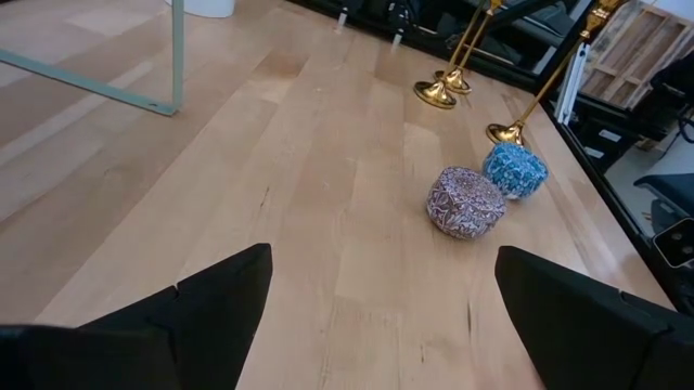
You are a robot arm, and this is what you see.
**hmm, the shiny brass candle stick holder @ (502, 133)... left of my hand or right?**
Right for the shiny brass candle stick holder @ (502, 133).

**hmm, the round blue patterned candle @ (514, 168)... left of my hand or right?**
Right for the round blue patterned candle @ (514, 168).

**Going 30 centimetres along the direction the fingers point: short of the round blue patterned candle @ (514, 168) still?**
No

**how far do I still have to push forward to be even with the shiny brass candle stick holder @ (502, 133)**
About 0.396 metres along the axis.

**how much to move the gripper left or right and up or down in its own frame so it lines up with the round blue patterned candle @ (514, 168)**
In gripper coordinates, pointing the fingers straight at the round blue patterned candle @ (514, 168) calls for a shift of 0.161 metres to the right and 0.040 metres down.

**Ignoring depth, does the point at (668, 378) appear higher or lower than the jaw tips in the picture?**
The point at (668, 378) is lower in the picture.

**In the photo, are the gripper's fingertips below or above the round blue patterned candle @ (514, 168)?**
In the photo, the gripper's fingertips are below the round blue patterned candle @ (514, 168).

